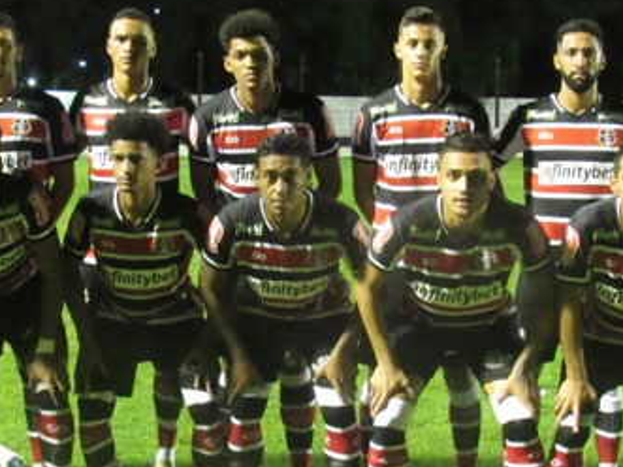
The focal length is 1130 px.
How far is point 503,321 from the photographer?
477cm

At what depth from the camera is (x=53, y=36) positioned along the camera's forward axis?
6306cm

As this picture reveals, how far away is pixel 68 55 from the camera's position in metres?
62.9

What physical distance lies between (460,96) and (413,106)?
0.80ft

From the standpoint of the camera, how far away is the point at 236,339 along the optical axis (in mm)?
4778

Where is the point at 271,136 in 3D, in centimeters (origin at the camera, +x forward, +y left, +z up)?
(472, 17, 40)

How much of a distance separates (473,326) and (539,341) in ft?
0.91

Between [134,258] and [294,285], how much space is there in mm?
705

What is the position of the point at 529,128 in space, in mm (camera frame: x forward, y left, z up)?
(5272, -998, 478)

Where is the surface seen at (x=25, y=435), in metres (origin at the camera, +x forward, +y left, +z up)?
(6.33, 1.63, -1.15)

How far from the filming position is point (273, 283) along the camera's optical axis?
15.8ft

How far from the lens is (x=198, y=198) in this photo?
17.7ft

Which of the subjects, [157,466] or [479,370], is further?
[157,466]

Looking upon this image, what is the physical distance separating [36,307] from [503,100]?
185 ft

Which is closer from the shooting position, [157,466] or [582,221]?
[582,221]

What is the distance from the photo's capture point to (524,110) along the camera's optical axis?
5376 millimetres

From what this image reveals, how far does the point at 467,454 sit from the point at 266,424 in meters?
1.78

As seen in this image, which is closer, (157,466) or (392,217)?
(392,217)

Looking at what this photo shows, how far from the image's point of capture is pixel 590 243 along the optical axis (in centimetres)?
452

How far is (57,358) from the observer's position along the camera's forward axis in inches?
188

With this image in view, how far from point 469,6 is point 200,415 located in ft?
199
